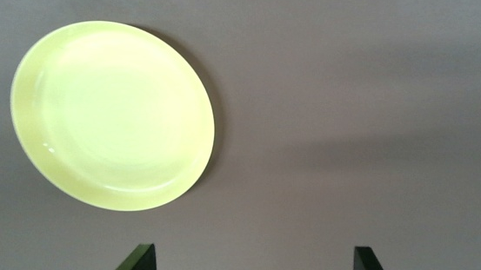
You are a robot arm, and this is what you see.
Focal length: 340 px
How wide is the yellow plate at <113, 118> from the gripper's point of view (cm)? A rough figure will do. Answer in JSON.
Answer:
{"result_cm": 19}
What distance is the yellow plate at <113, 118> from the camera at (cm)? A rough figure will do. Answer in JSON.
Answer:
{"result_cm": 32}
